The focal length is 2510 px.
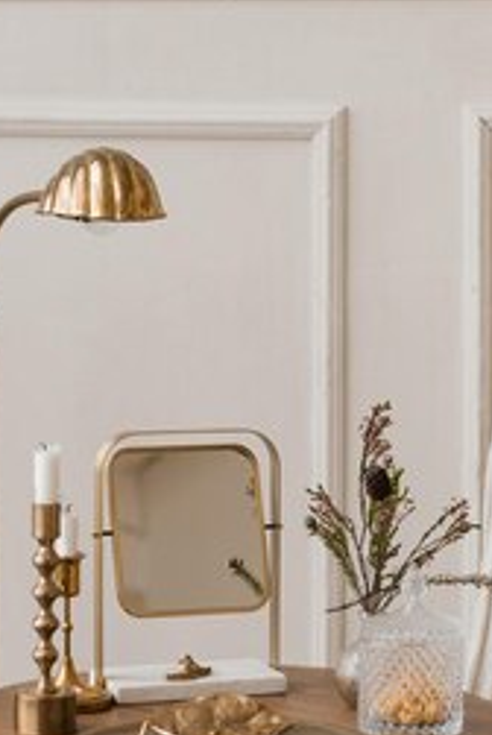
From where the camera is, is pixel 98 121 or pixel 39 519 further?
pixel 98 121

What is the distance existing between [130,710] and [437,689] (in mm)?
368

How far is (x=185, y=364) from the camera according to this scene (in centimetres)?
331

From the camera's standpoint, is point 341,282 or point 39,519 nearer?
point 39,519

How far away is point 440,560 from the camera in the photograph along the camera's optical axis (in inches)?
128

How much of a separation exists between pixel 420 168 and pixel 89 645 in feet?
2.51

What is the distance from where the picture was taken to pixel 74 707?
2666 millimetres

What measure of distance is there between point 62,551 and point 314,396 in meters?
0.62

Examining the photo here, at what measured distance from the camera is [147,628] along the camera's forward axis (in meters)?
3.32

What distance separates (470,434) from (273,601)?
56 centimetres

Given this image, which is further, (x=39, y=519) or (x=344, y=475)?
(x=344, y=475)

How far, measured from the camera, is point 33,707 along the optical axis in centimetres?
262

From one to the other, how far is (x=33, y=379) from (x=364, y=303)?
0.45 metres

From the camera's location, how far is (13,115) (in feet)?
10.8

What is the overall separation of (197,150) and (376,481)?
2.48ft

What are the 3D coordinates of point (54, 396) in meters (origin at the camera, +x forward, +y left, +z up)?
(3.33, 0.25, -0.04)

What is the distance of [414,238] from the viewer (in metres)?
3.28

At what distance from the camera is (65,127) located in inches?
130

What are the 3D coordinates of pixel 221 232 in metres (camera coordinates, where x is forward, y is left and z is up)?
(3.30, 0.03, 0.17)

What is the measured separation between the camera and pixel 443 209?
3275 millimetres

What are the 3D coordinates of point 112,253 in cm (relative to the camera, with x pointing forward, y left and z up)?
(331, 17, 15)
